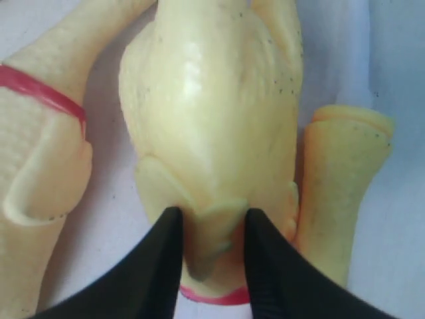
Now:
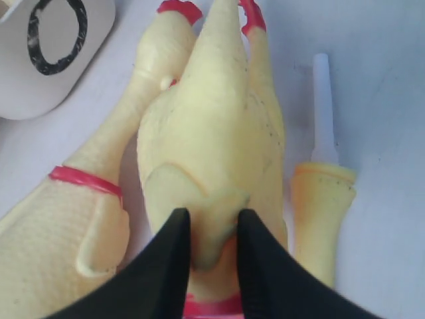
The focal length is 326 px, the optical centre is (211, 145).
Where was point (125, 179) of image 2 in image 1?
[93, 101]
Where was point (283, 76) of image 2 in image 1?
out of view
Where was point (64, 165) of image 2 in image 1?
[3, 63]
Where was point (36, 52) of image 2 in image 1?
out of view
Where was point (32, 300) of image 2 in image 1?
out of view
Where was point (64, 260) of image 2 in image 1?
out of view
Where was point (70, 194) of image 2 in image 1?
[6, 104]
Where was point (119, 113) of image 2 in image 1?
[95, 4]
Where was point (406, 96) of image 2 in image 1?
out of view
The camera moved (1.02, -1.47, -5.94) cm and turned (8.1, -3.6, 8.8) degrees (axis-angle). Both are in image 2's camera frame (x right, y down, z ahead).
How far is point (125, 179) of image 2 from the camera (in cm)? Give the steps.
Same point in image 1: (93, 101)
Lens distortion: small
Corrected for the turn = (93, 101) rotated by (-8.1, 3.6, -8.8) degrees = (114, 164)
Parallax in y = 164 - 179 = -15 px
Pixels from centre = 164 - 145 = 19 px
Depth = (focal length · move down - pixels from centre · move ahead) / parallax = (326 · (-1.47) - 19 · (-5.94)) / (-15) = (-479.22 - (-112.86)) / (-15) = -366.36 / (-15) = 24.4 cm
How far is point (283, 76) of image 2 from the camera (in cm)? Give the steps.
Same point in image 1: out of view, so can't triangulate
Depth ≈ 26.6 cm
